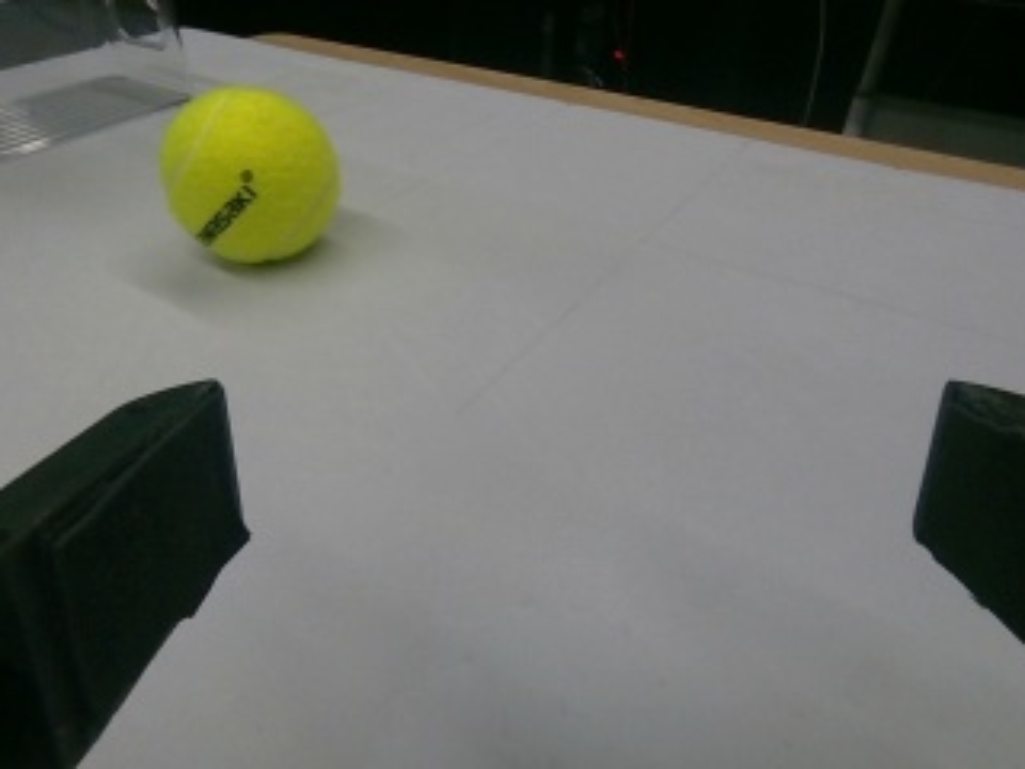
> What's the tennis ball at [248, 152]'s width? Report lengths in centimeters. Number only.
6.2
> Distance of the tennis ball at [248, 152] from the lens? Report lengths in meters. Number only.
0.243
